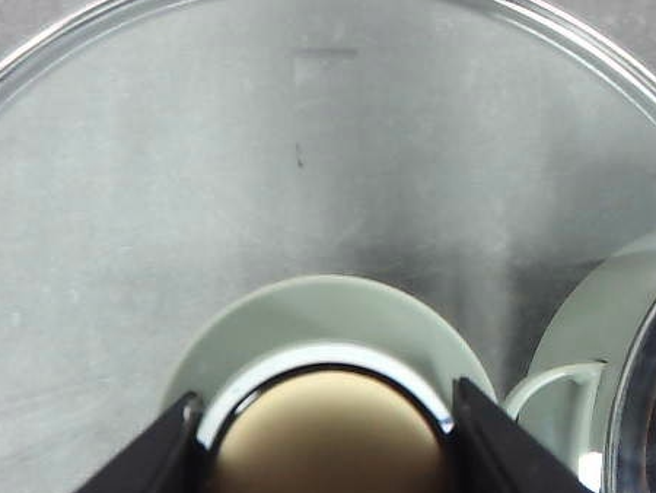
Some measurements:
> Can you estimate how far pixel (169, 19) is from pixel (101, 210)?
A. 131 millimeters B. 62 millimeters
A. 131 millimeters
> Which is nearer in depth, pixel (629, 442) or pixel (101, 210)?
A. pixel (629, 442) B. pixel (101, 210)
A. pixel (629, 442)
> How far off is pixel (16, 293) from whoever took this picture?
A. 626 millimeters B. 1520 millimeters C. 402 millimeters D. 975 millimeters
C. 402 millimeters
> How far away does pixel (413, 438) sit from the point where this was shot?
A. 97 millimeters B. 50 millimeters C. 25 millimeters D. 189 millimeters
A. 97 millimeters
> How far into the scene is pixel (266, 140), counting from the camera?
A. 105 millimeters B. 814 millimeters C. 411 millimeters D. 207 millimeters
C. 411 millimeters
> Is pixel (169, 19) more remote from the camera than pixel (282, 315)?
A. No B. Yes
B. Yes
